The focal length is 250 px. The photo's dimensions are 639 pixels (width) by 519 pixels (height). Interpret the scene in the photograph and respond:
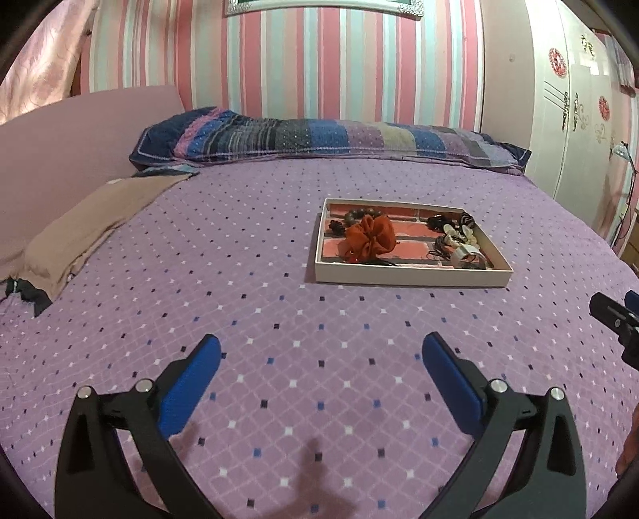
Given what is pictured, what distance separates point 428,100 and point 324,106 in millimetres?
768

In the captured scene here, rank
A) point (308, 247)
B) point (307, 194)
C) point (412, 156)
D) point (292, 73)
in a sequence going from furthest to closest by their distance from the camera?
point (292, 73) > point (412, 156) > point (307, 194) > point (308, 247)

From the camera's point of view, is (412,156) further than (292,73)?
No

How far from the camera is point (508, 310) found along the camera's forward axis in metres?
0.29

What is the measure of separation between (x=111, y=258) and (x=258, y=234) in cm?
35.9

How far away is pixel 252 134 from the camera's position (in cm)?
102.8

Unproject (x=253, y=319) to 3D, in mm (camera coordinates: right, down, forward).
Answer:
(-83, 73, 296)

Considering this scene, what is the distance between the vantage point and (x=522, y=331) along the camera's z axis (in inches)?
10.04

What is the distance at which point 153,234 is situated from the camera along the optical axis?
0.48 meters

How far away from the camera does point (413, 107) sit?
1418 millimetres

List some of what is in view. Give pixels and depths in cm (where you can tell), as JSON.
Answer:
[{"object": "orange scrunchie", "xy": [369, 239], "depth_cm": 39.3}, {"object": "patchwork pillow", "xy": [327, 137], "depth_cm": 100.7}, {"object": "white band", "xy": [465, 254]}, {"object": "brown bead bracelet", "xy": [357, 214]}, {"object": "shallow white box", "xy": [407, 277], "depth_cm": 34.0}, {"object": "tan folded cloth", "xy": [92, 227]}]

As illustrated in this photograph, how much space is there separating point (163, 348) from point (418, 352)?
0.30m

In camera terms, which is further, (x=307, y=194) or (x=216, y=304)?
(x=307, y=194)

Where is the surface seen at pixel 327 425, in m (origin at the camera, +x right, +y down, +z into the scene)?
(0.007, 0.149, 0.188)

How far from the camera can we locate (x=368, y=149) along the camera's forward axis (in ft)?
3.32

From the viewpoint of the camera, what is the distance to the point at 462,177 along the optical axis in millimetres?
878

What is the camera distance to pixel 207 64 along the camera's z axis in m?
1.20

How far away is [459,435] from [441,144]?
124.1cm
